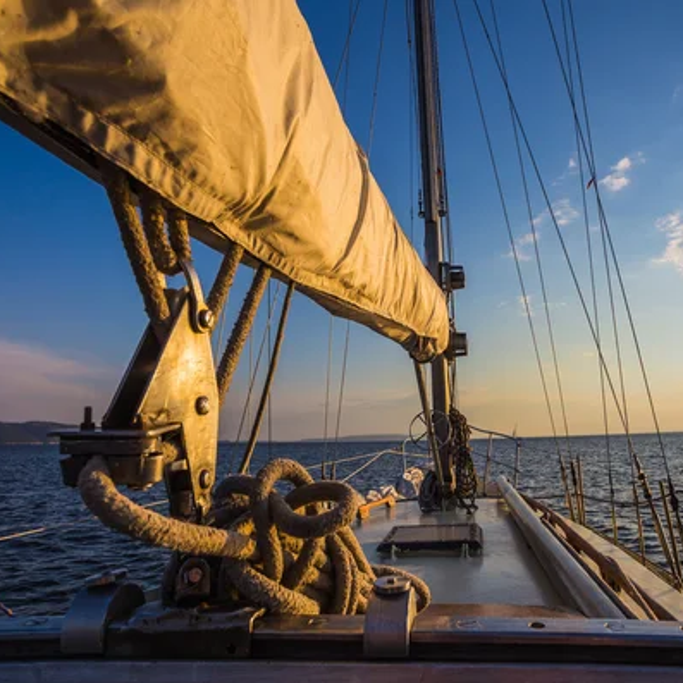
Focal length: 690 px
Q: How far apart, point to point, are the metal mast fitting @ 160,410 and the thick rope knot @ 264,537 (m)?
A: Best guess: 0.17m.
Q: Is the metal mast fitting @ 160,410 out past 1m from the camera? Return a boolean.
A: false
Q: depth check: the thick rope knot vs the point at 90,116, which is farther
A: Farther: the thick rope knot
